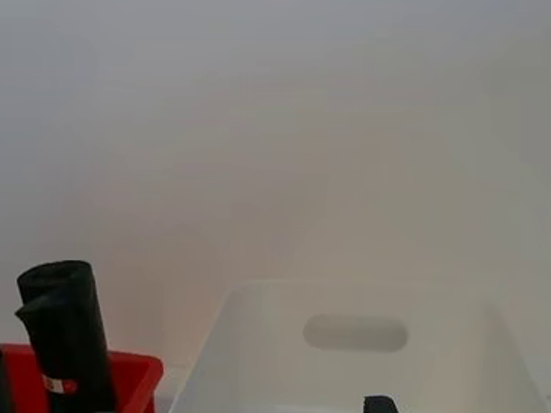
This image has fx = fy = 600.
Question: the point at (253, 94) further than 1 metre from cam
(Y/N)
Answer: N

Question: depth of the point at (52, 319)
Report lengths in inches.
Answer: 14.0 inches

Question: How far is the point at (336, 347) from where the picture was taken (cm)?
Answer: 47.6 centimetres

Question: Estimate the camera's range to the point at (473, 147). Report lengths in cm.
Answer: 45.3 centimetres

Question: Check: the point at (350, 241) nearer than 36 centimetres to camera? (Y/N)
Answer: N

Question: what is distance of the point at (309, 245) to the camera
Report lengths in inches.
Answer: 19.7 inches

